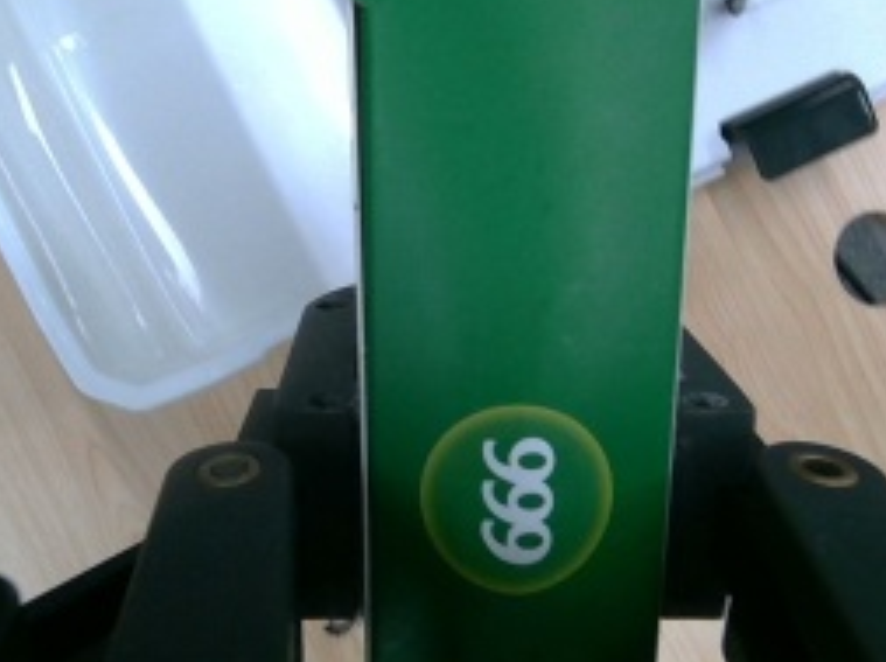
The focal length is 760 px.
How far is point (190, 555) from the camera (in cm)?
6.2
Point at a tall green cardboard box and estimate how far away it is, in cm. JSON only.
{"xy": [527, 19], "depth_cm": 6.3}
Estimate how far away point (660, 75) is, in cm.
6.4
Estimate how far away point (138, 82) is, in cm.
34.5
